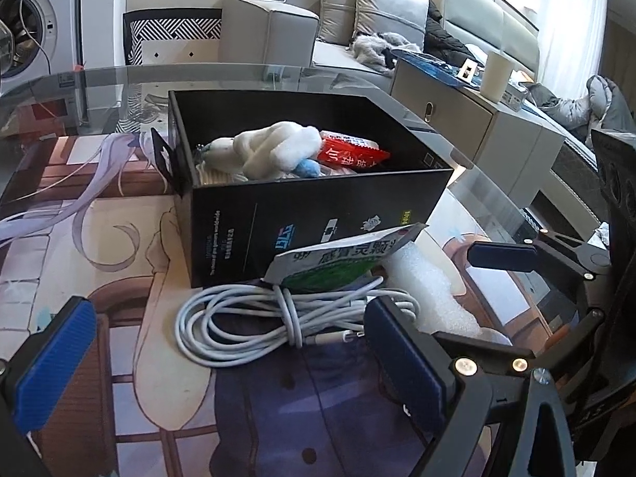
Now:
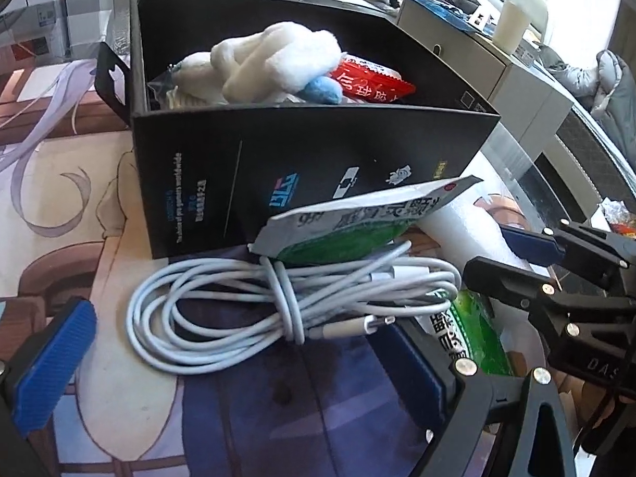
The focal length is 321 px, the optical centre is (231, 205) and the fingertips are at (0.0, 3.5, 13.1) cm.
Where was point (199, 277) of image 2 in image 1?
[229, 298]
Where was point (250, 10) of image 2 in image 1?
[260, 102]
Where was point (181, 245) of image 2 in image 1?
[212, 277]
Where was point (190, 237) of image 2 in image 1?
[219, 271]
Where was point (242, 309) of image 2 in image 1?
[259, 322]
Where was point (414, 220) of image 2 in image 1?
[379, 257]
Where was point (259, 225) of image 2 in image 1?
[268, 262]
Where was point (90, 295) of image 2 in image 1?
[145, 313]
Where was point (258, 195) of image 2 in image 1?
[267, 240]
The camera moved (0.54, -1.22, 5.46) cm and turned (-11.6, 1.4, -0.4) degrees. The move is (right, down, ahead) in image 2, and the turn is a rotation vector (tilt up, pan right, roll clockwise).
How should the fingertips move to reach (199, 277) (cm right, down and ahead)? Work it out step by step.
In image 1: (229, 298)
Lens distortion: small
Corrected for the turn = (229, 298) rotated by (11.6, -1.4, 0.4) degrees = (221, 231)
Disparity in y = 231 - 277 = -46 px
Pixels from centre = 231 - 205 = 26 px
Depth = (focal length · move down - pixels from centre · move ahead) / disparity = (321 · (-1.22) - 26 · 5.46) / (-46) = (-391.62 - 141.96) / (-46) = -533.58 / (-46) = 11.6 cm
Right of the camera = (x - centre x) · depth / focal length = (199 - 231) · 11.6 / 321 = -1.2 cm
Down from the camera = (y - centre y) · depth / focal length = (277 - 205) · 11.6 / 321 = 2.6 cm
Offset = (right, down, depth) - fingertips = (-1.2, 2.6, 11.6) - (0.0, 3.5, 13.1) = (-1.2, -0.9, -1.5) cm
If I closed now, would that point be between the fingertips? maybe
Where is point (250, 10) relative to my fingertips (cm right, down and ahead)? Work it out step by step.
In image 1: (260, 102)
Lens distortion: too large to triangulate
Estimated depth ≈ 16.4 cm
Right of the camera ≈ 1.2 cm
Down from the camera ≈ -11.5 cm
Offset = (right, down, depth) - fingertips = (1.2, -11.5, 16.4) - (0.0, 3.5, 13.1) = (1.2, -15.0, 3.3) cm
If I closed now, would that point be between the fingertips? no
